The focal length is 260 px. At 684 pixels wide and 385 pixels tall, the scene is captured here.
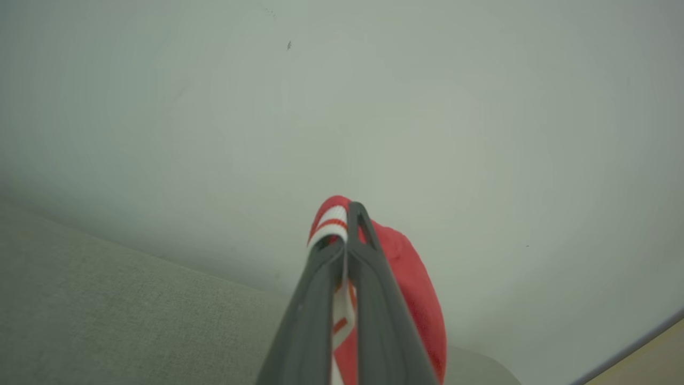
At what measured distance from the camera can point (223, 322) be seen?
0.856 ft

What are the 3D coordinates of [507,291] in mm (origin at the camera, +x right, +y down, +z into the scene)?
(370, 197, 579)

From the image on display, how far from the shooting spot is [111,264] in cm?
23.6

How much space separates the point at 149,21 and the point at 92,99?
0.121 metres

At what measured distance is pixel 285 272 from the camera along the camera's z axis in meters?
0.467

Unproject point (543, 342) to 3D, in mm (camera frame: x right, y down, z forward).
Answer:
(559, 389, 708)

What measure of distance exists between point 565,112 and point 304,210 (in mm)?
444

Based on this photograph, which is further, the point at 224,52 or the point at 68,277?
the point at 224,52

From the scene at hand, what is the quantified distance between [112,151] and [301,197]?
259mm

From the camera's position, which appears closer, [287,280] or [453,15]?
[453,15]

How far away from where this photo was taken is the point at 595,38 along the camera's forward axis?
1.179ft

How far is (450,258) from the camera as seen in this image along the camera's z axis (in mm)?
508

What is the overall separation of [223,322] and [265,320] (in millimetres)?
52

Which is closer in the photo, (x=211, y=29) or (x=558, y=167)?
(x=211, y=29)

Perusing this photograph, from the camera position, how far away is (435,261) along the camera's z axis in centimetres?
50.6

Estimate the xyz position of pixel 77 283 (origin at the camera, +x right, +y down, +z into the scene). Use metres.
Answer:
(-0.216, 0.065, 0.202)

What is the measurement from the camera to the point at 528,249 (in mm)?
530

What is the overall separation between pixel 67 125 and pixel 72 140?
0.064 feet

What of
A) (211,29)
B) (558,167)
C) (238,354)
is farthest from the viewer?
(558,167)

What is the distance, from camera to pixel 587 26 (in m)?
0.350

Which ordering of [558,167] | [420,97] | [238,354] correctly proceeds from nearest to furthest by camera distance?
[238,354] < [420,97] < [558,167]

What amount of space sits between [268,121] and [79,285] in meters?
0.257

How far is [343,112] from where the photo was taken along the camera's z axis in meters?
0.359
